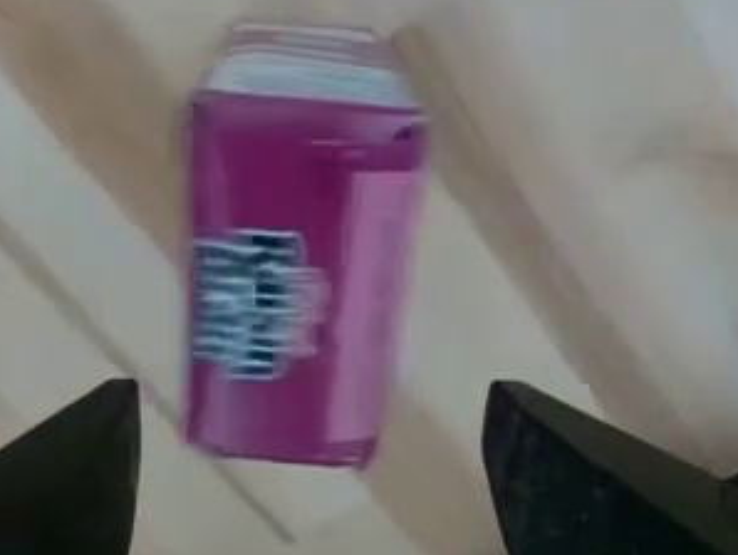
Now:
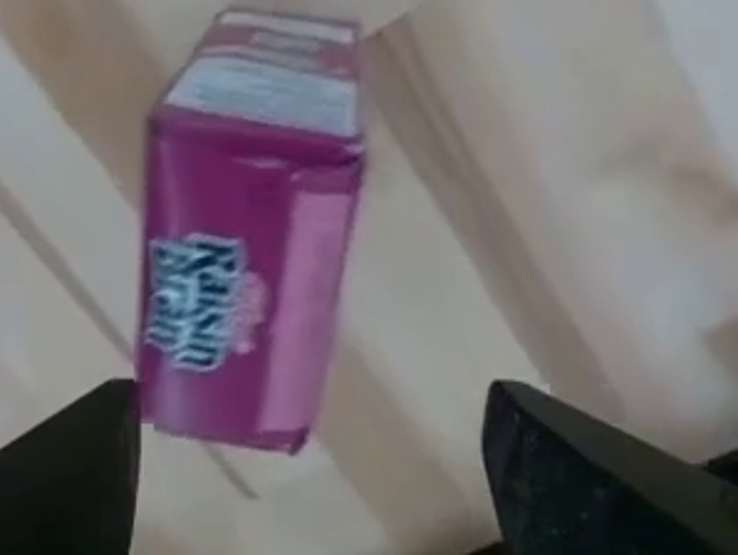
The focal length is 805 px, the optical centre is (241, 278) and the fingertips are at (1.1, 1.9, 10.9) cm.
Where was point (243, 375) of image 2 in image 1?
[306, 382]
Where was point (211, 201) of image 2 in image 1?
[263, 192]
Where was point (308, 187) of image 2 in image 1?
[368, 166]
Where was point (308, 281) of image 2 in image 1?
[372, 273]
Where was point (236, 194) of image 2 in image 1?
[289, 181]
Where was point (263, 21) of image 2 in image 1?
[278, 28]
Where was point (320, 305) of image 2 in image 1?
[386, 301]
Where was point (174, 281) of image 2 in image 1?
[226, 282]
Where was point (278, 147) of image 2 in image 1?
[334, 124]
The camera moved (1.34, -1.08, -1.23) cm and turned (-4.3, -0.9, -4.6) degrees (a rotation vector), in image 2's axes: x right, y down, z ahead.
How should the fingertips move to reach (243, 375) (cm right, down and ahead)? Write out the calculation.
In image 1: (306, 382)
Lens distortion: small
With the camera's turn undone = (306, 382) rotated by (4.3, 0.9, 4.6) degrees = (312, 327)
Disparity in x = 312 - 243 = 69 px
Pixels from centre = 312 - 241 = 71 px
Depth = (focal length * move right - pixels from centre * move ahead) / disparity = (805 * 1.34 - 71 * (-1.23)) / 69 = (1078.7 - (-87.33)) / 69 = 1166.03 / 69 = 16.9 cm
Right of the camera = (x - centre x) * depth / focal length = (243 - 241) * 16.9 / 805 = 0.0 cm
Down from the camera = (y - centre y) * depth / focal length = (375 - 278) * 16.9 / 805 = 2.0 cm
From the fingertips = (right, down, depth) - fingertips = (0.0, 2.0, 16.9) - (1.1, 1.9, 10.9) = (-1.1, 0.1, 6.0) cm
Would closing now pinch that exact spot? no
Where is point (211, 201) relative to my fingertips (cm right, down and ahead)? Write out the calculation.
In image 1: (263, 192)
Lens distortion: small
With the camera's turn undone = (263, 192) rotated by (4.3, 0.9, 4.6) degrees = (285, 133)
Disparity in x = 285 - 211 = 74 px
Pixels from centre = 285 - 241 = 44 px
Depth = (focal length * move right - pixels from centre * move ahead) / disparity = (805 * 1.34 - 44 * (-1.23)) / 74 = (1078.7 - (-54.12)) / 74 = 1132.82 / 74 = 15.3 cm
Right of the camera = (x - centre x) * depth / focal length = (211 - 241) * 15.3 / 805 = -0.6 cm
Down from the camera = (y - centre y) * depth / focal length = (201 - 278) * 15.3 / 805 = -1.5 cm
From the fingertips = (right, down, depth) - fingertips = (-0.6, -1.5, 15.3) - (1.1, 1.9, 10.9) = (-1.7, -3.4, 4.4) cm
Would closing now pinch that exact spot? no
